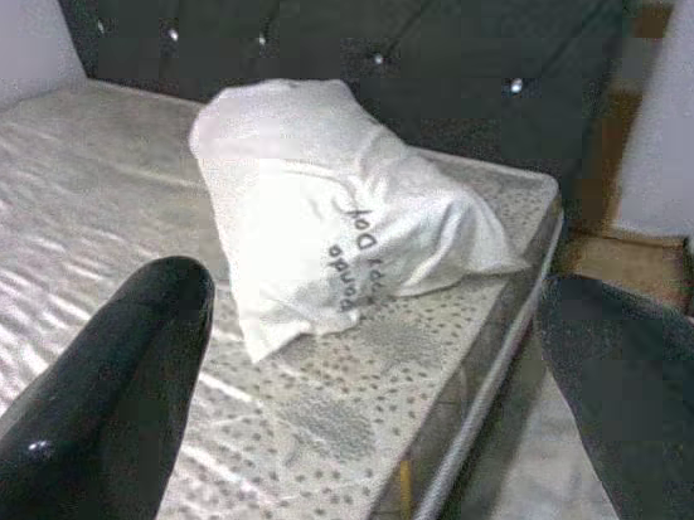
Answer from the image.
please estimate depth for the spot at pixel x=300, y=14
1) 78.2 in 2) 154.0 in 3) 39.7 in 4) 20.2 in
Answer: 3
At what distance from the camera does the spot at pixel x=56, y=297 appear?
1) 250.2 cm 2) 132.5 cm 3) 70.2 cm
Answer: 3
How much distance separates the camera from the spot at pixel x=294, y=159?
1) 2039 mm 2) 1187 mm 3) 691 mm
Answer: 3
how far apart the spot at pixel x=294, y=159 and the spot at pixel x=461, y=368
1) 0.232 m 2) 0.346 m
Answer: 2
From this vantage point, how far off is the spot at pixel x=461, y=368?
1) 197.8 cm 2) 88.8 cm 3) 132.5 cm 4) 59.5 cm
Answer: 4
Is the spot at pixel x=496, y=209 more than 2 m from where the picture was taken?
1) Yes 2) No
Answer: 2
